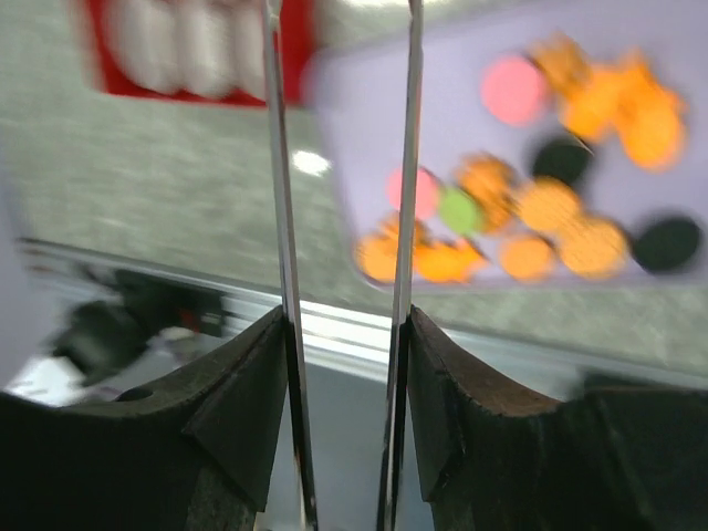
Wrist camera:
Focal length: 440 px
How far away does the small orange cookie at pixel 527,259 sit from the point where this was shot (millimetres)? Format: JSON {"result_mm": 366}
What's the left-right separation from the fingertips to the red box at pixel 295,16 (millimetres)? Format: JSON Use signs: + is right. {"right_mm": -49}
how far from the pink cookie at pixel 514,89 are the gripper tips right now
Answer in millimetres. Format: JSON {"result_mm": 246}
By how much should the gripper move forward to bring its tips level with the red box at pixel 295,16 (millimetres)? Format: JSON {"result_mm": 285}
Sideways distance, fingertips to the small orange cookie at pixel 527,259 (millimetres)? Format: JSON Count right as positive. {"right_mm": 143}
